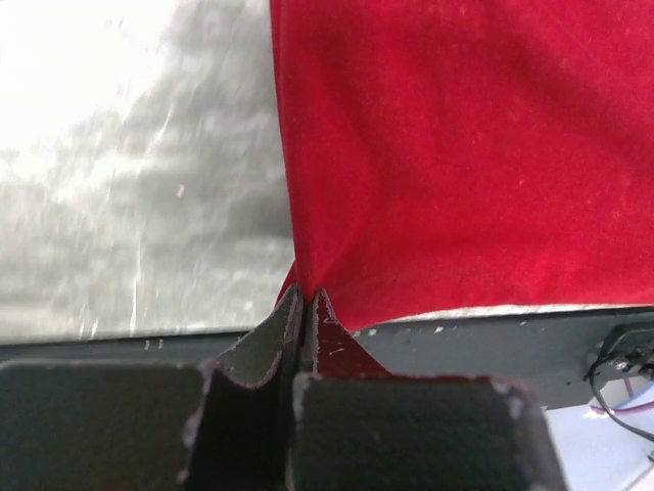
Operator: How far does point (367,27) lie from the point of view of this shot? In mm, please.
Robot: 149 millimetres
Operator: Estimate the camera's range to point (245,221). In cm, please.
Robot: 18.7 centimetres
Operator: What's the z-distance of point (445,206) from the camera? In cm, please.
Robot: 19.0 centimetres
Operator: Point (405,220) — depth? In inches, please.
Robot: 7.3 inches
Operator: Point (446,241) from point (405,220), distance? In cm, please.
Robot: 2.4 centimetres
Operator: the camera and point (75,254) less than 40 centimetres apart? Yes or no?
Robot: Yes
